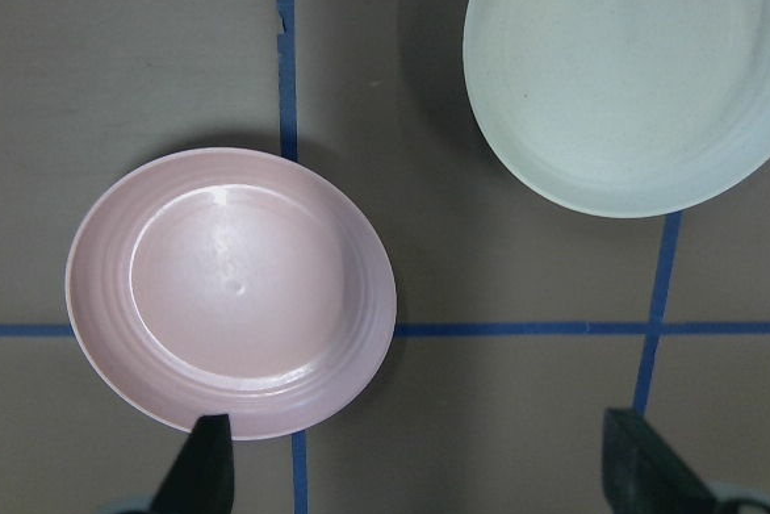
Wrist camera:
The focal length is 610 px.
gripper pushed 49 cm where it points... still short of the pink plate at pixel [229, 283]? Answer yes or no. no
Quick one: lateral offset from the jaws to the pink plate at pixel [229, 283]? left by 0.103 m
